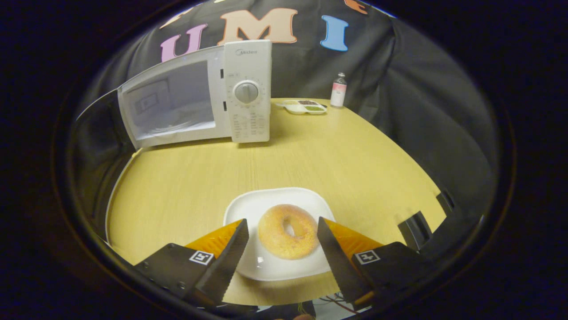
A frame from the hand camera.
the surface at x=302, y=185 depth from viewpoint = 0.225 metres
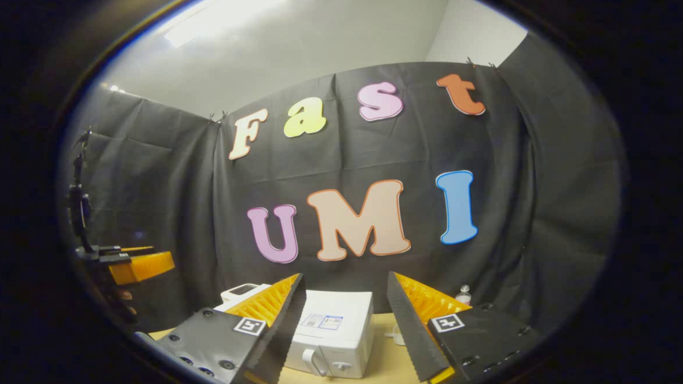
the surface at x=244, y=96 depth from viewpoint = 1.202 metres
